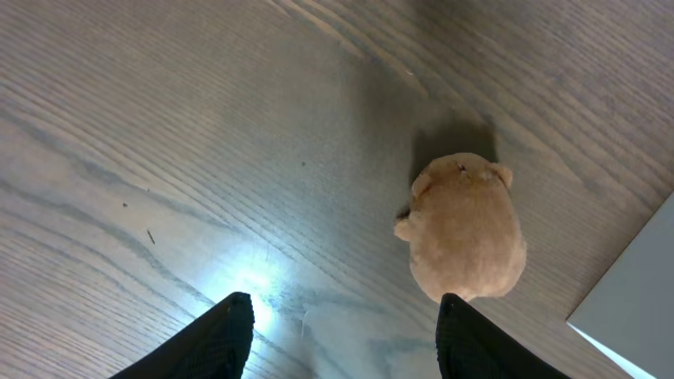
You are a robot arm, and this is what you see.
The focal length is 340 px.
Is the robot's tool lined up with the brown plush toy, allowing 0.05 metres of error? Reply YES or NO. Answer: NO.
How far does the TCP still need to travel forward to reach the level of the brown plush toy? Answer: About 0.116 metres.
